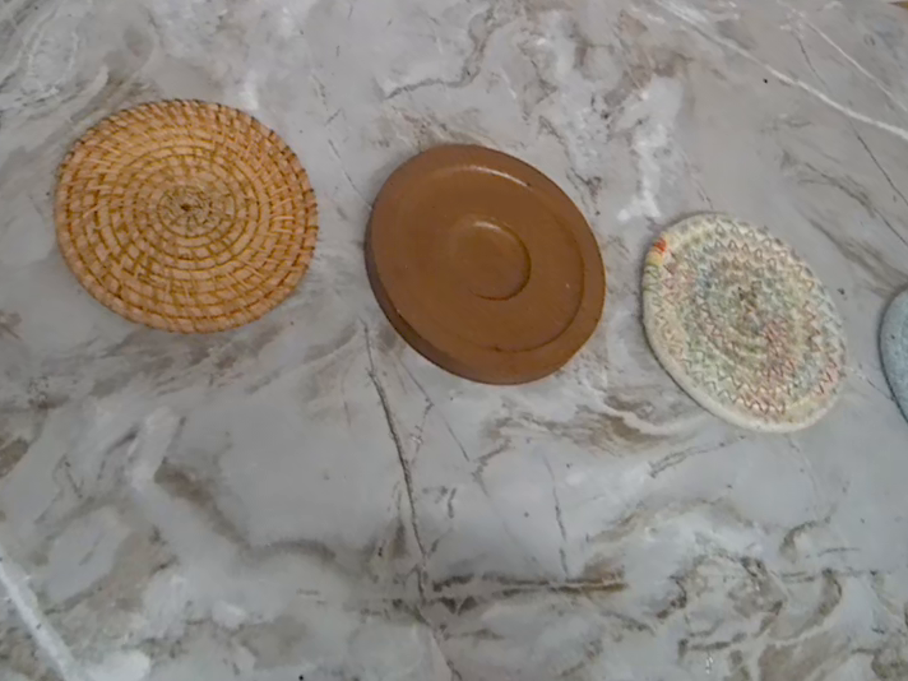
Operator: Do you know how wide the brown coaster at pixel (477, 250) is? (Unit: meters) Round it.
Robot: 0.11 m.
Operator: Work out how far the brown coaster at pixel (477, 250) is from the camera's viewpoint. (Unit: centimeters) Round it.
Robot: 38 cm.
